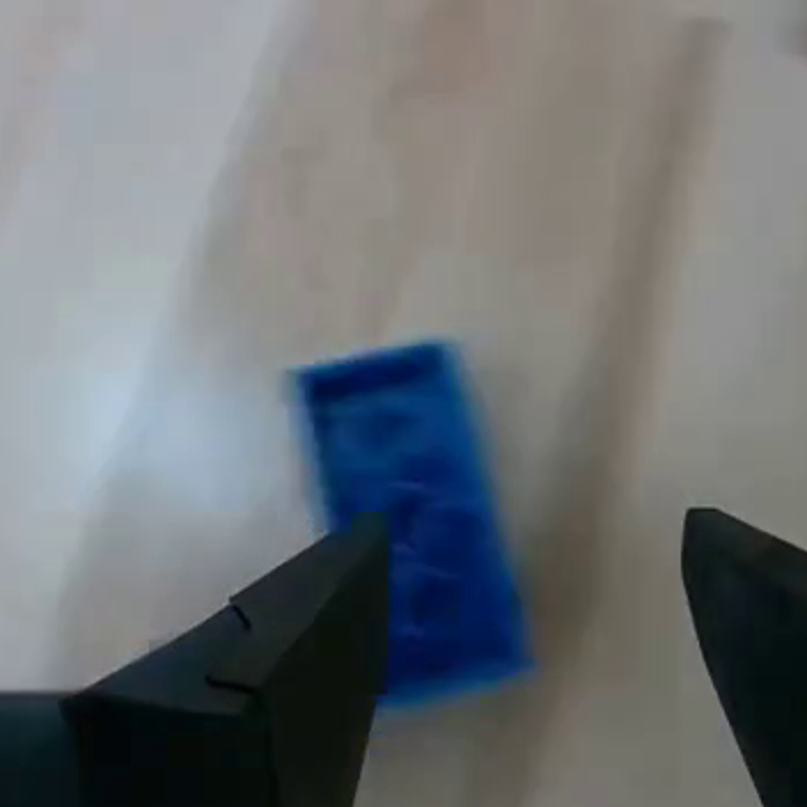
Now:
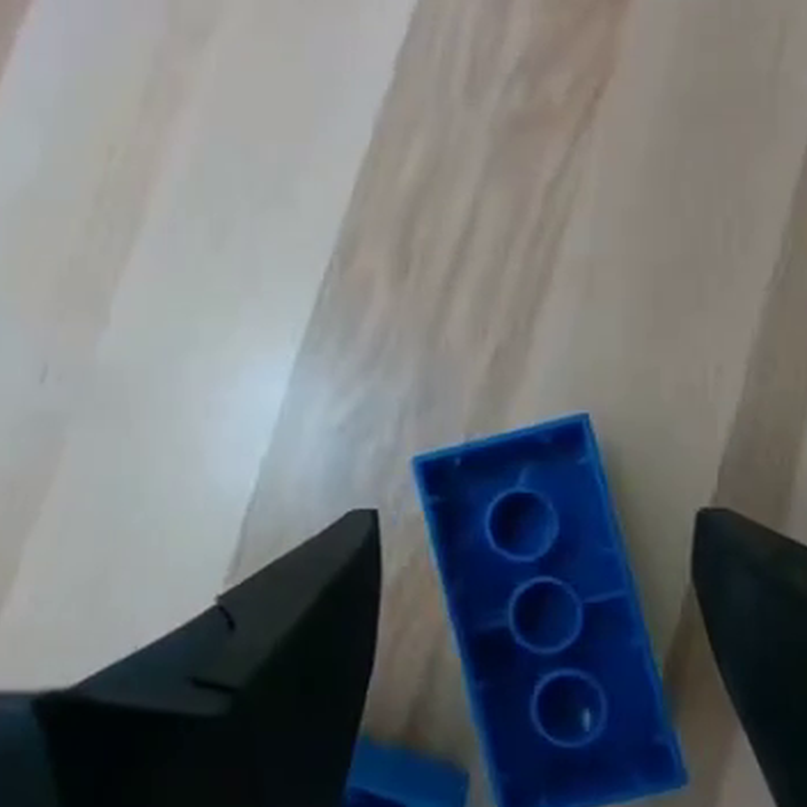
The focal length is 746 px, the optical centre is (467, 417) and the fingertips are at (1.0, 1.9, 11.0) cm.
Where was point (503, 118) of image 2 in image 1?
[378, 102]
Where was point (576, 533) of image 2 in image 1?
[440, 446]
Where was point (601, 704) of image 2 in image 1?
[454, 599]
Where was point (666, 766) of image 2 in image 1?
[510, 655]
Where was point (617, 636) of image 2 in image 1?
[473, 539]
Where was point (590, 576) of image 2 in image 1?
[452, 485]
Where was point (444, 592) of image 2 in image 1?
[320, 493]
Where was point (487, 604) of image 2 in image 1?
[358, 507]
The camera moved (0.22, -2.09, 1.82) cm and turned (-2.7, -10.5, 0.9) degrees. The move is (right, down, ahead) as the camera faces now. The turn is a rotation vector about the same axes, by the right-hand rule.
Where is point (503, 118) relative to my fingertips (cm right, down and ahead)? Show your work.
Same point in image 1: (378, 102)
Lens distortion: small
With the camera's turn undone = (378, 102) rotated by (2.7, 10.5, -0.9) degrees = (509, 62)
Disparity in y = 62 − 118 = -56 px
Pixels from centre = 62 − 417 = -355 px
Depth = (focal length × move down − pixels from centre × move ahead) / disparity = (746 × (-2.09) − (-355) × 1.82) / (-56) = (-1559.14 − (-646.1)) / (-56) = -913.04 / (-56) = 16.3 cm
Right of the camera = (x − centre x) × depth / focal length = (503 − 467) × 16.3 / 746 = 0.8 cm
Down from the camera = (y − centre y) × depth / focal length = (118 − 417) × 16.3 / 746 = -6.5 cm
Offset = (right, down, depth) − fingertips = (0.8, -6.5, 16.3) − (1.0, 1.9, 11.0) = (-0.2, -8.4, 5.3) cm
Between the fingers? no
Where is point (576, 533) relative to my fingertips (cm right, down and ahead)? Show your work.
Same point in image 1: (440, 446)
Lens distortion: small
With the camera's turn undone = (440, 446) rotated by (2.7, 10.5, -0.9) degrees = (578, 410)
Disparity in y = 410 − 533 = -123 px
Pixels from centre = 410 − 417 = -7 px
Depth = (focal length × move down − pixels from centre × move ahead) / disparity = (746 × (-2.09) − (-7) × 1.82) / (-123) = (-1559.14 − (-12.74)) / (-123) = -1546.4 / (-123) = 12.6 cm
Right of the camera = (x − centre x) × depth / focal length = (576 − 467) × 12.6 / 746 = 1.8 cm
Down from the camera = (y − centre y) × depth / focal length = (533 − 417) × 12.6 / 746 = 2.0 cm
Offset = (right, down, depth) − fingertips = (1.8, 2.0, 12.6) − (1.0, 1.9, 11.0) = (0.8, 0.1, 1.6) cm
Between the fingers? no
